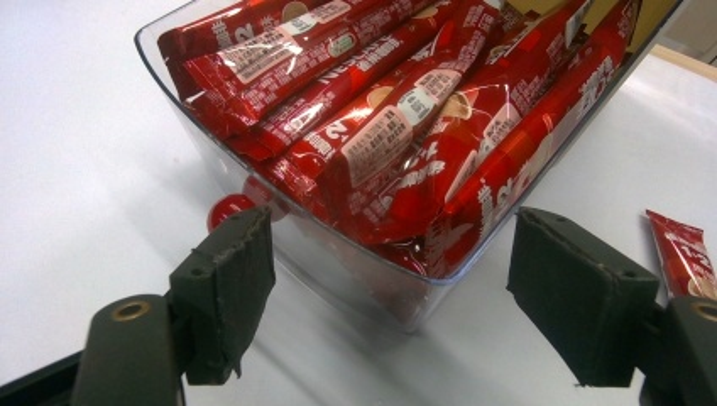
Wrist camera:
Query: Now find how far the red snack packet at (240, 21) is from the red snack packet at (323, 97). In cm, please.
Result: 3.9 cm.
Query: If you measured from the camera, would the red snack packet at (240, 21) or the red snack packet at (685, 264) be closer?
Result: The red snack packet at (240, 21).
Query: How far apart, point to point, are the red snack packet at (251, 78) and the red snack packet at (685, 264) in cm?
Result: 18.8 cm.
